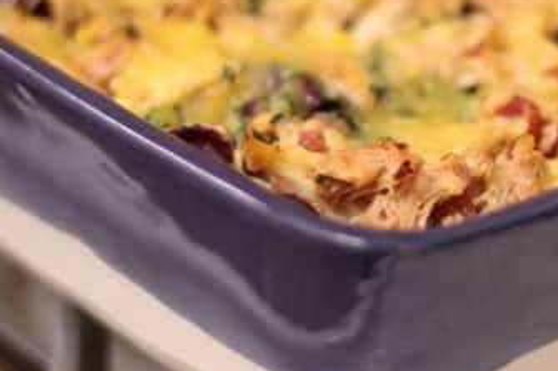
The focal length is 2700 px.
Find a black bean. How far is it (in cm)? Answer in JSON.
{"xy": [207, 142], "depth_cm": 49.9}
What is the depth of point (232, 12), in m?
0.565
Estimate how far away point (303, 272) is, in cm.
44.8
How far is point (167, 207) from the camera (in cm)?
46.5
